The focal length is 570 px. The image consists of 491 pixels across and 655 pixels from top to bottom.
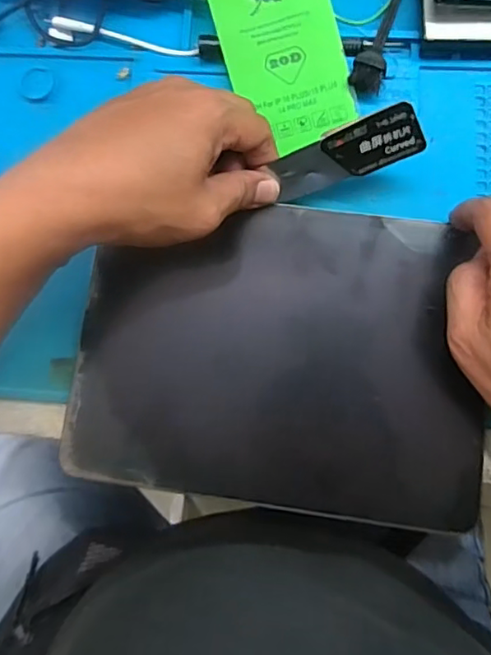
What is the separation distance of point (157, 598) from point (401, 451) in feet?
0.55

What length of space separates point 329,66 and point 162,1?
0.13 meters

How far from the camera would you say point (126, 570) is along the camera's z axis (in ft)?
1.40

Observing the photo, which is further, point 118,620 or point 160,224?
point 118,620

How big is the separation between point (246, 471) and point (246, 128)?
196 millimetres

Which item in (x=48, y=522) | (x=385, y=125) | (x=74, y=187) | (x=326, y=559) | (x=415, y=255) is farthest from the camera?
(x=48, y=522)

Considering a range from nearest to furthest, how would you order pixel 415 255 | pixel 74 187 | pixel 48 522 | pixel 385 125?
pixel 74 187
pixel 385 125
pixel 415 255
pixel 48 522

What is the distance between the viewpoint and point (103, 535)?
55.2 centimetres

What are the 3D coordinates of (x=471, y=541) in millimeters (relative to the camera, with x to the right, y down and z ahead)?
(197, 179, 527)

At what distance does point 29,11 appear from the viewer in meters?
0.37

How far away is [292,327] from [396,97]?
0.16 meters

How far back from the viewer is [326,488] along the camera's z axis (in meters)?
0.35

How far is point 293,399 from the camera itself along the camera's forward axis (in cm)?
35.4

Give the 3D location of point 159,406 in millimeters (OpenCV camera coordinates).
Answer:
(-51, 44, 362)

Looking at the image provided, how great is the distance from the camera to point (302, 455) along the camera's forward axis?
0.35m

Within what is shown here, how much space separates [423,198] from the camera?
34.9 cm

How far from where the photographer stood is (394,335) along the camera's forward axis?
0.34 meters

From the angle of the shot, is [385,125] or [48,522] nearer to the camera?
[385,125]

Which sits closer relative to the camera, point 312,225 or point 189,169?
point 189,169

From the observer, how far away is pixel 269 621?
334 millimetres

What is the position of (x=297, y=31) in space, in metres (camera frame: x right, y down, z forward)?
(0.033, -0.189, 0.337)

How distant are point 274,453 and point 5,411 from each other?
172 millimetres

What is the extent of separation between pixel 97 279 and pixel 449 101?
0.831 feet
